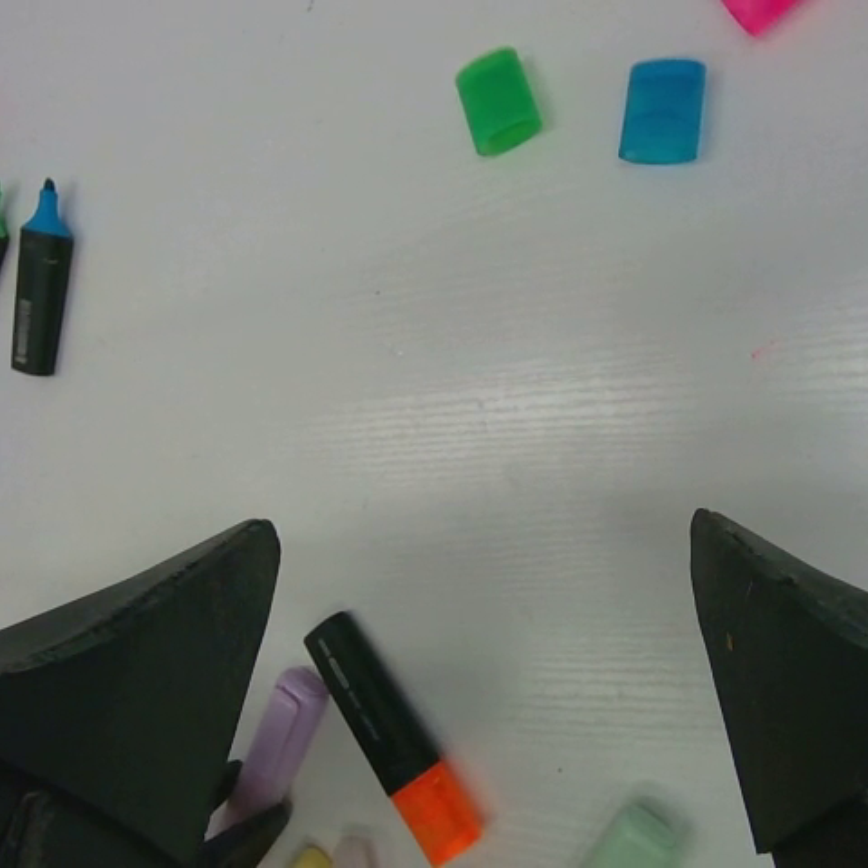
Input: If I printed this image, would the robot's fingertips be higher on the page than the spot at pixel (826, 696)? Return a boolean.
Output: true
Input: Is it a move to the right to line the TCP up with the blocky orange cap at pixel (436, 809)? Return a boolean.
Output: false
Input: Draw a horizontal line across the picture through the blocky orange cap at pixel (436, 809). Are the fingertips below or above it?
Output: above
